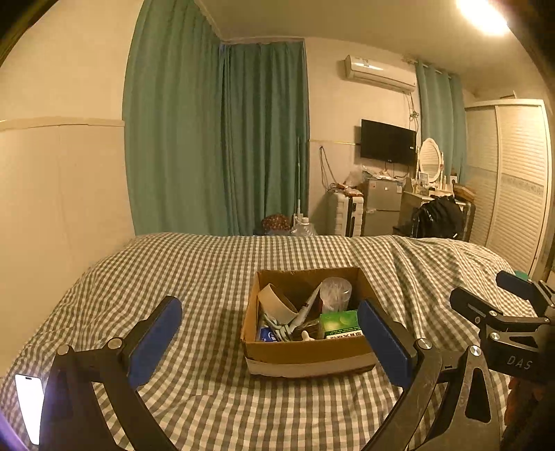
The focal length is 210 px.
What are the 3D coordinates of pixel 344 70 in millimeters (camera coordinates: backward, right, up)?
(-1590, 735, 1651)

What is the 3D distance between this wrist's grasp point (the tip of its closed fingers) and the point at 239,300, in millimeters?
341

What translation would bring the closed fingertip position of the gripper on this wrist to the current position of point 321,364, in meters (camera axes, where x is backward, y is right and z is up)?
(-0.109, 0.066, -0.137)

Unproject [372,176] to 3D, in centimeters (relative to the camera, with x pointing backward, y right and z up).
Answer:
(-181.0, 96.0, 54.8)

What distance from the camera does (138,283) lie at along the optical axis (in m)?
0.431

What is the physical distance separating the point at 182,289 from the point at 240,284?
0.455ft

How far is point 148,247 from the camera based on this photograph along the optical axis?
0.557 m

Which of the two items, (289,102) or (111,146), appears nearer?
(111,146)

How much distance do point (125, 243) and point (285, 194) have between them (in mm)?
1663

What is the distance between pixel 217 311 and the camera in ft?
1.352

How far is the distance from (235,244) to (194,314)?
299 millimetres

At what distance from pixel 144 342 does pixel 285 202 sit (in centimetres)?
207.6

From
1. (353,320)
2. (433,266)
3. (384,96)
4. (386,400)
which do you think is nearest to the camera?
(386,400)

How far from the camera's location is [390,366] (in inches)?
2.57

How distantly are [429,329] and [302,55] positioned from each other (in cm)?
232.3

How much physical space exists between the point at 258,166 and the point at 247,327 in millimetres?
1872

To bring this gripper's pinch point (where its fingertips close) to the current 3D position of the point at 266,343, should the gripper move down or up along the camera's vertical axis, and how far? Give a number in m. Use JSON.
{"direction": "down", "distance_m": 0.097}

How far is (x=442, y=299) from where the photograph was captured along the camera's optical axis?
344 millimetres

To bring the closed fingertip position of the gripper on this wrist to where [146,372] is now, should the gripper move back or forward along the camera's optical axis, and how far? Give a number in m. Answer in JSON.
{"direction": "back", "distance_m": 0.072}

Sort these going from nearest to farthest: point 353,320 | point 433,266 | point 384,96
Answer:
point 353,320 → point 433,266 → point 384,96

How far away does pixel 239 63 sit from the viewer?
1624 millimetres

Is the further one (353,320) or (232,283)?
(232,283)

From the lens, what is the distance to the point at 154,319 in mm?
75

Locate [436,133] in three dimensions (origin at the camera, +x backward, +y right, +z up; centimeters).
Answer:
(-161.2, 180.0, 110.2)

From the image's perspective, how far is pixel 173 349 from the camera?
307mm

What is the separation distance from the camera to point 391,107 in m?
1.638

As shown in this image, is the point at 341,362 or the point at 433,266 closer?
the point at 341,362
